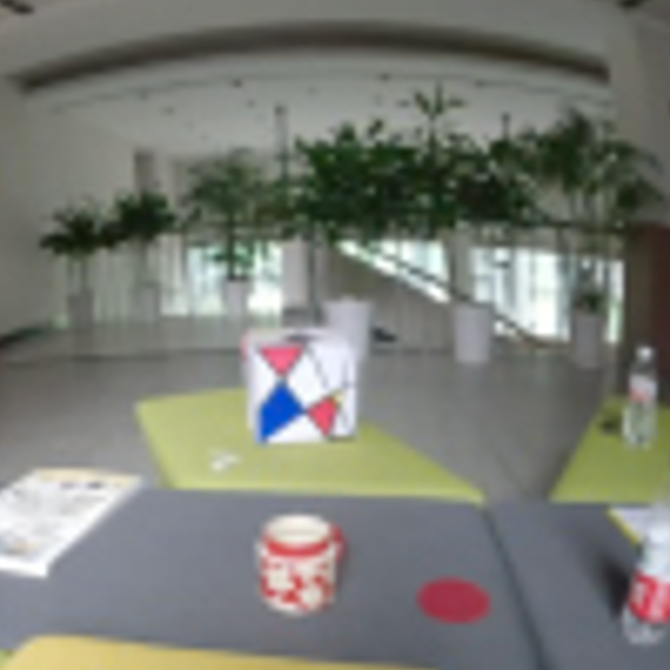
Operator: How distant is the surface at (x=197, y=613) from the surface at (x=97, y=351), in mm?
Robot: Around 4631 millimetres.
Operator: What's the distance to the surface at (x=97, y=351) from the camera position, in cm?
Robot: Roughly 483.6 centimetres from the viewpoint.
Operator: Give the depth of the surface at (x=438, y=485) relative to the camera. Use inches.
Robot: That's 39.8 inches.
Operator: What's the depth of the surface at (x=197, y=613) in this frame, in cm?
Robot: Roughly 61.6 centimetres from the viewpoint.
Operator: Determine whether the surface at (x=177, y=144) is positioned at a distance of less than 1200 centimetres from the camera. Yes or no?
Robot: yes
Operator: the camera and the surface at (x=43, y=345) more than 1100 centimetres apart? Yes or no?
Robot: no
